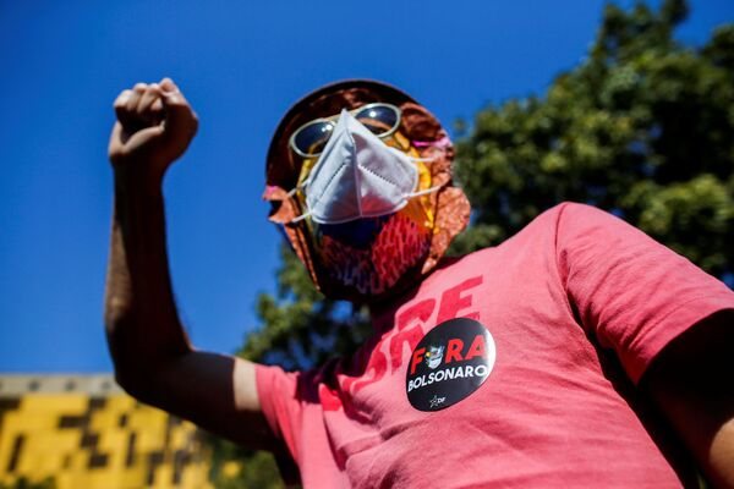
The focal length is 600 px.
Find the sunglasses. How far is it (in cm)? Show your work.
Position in the image: (326, 126)
Opposite edges: (289, 143), (401, 111)
Size in the image = sqrt((401 - 289)^2 + (143 - 111)^2) = 116 px
True size ≈ 14.7 cm
Distance = focal length * true size / size in the image = 600 * 14.7 / 116 = 76.0 cm
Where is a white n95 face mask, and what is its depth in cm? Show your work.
Position in the image: (359, 176)
Opposite edges: (291, 192), (414, 164)
Size in the image = sqrt((414 - 291)^2 + (192 - 164)^2) = 126 px
True size ≈ 14.3 cm
Distance = focal length * true size / size in the image = 600 * 14.3 / 126 = 68.1 cm
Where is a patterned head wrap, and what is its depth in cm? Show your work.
Position in the image: (368, 238)
Opposite edges: (337, 84), (393, 295)
Size in the image = sqrt((393 - 337)^2 + (295 - 84)^2) = 218 px
True size ≈ 26.1 cm
Distance = focal length * true size / size in the image = 600 * 26.1 / 218 = 71.8 cm
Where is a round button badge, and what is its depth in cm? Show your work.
Position in the image: (449, 364)
Opposite edges: (412, 406), (483, 327)
Size in the image = sqrt((483 - 412)^2 + (406 - 327)^2) = 106 px
True size ≈ 8.9 cm
Distance = focal length * true size / size in the image = 600 * 8.9 / 106 = 50.4 cm
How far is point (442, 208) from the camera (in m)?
0.726
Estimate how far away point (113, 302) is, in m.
0.691
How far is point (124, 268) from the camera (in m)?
0.696
